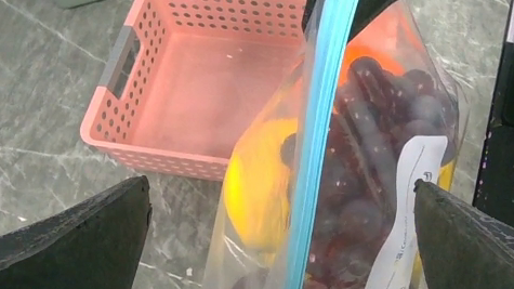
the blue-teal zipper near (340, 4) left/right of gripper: Right
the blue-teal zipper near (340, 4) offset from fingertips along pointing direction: 3.2 centimeters
